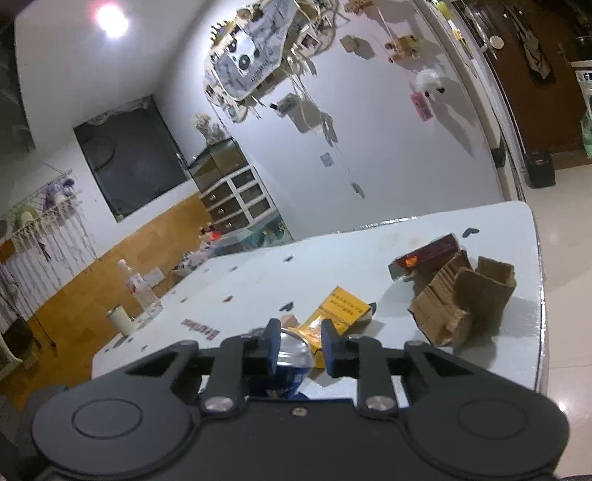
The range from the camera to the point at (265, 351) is 9 cm.
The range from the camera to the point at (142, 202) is 161 cm.
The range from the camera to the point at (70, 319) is 117 cm.
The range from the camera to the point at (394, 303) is 32 cm.
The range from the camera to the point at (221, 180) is 138 cm.
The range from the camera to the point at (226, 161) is 139 cm.
